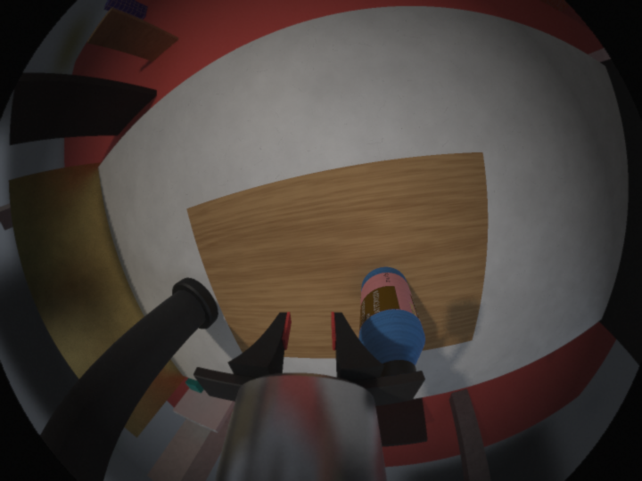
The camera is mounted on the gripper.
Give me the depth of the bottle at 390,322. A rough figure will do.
14cm
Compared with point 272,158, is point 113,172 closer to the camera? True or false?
false
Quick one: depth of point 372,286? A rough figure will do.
20cm
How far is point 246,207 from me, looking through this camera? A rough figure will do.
24cm
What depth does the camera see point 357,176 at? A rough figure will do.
20cm
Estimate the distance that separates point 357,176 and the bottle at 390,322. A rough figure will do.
14cm
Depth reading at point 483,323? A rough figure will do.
22cm
